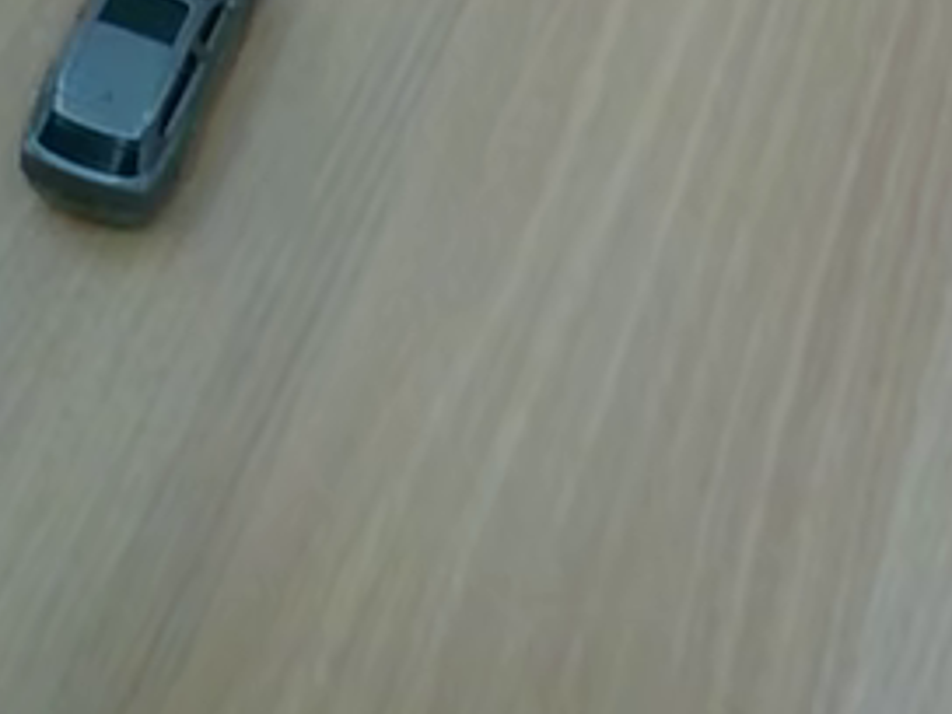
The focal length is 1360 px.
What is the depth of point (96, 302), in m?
0.237
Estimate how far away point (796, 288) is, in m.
0.254
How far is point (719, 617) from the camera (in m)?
0.230
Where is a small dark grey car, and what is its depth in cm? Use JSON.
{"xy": [145, 57], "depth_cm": 23.1}
